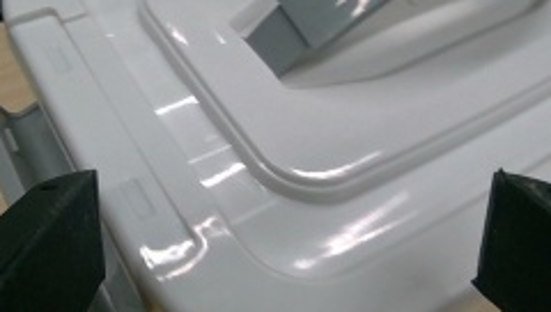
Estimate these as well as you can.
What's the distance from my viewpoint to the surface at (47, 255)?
7.3 cm
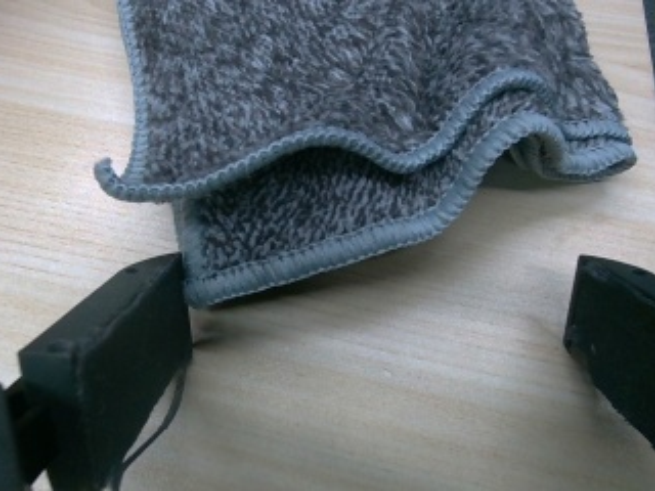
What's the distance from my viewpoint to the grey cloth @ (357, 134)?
7.8 cm
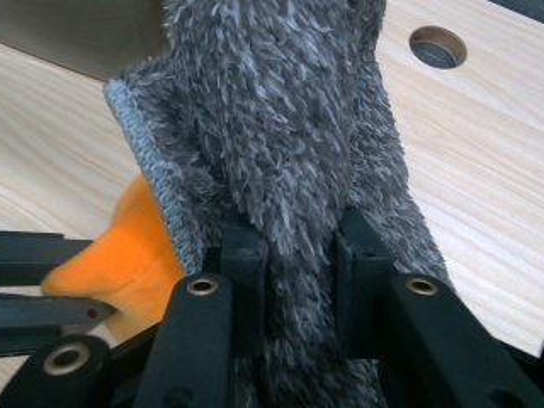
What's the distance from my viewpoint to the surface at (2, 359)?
19.4 cm
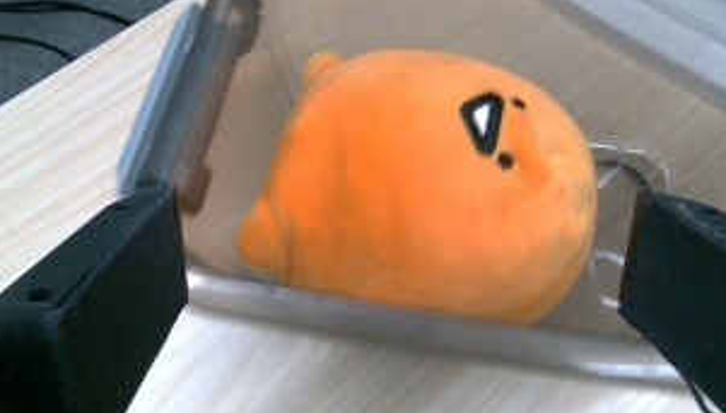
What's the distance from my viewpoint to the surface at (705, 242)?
8.0 cm
